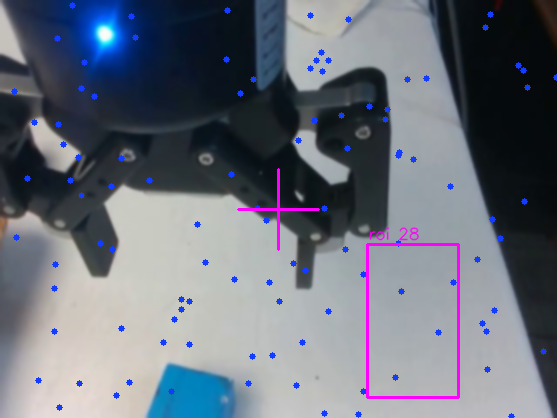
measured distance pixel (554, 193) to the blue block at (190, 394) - 142.3 centimetres.
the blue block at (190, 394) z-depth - 35.5 centimetres.
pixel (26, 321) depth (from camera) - 44.6 centimetres.
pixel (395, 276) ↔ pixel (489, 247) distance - 10.2 centimetres.
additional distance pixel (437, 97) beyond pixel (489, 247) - 15.4 centimetres.
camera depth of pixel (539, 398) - 41.8 centimetres.
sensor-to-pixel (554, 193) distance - 149.7 centimetres.
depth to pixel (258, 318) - 45.4 centimetres.
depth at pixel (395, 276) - 48.7 centimetres.
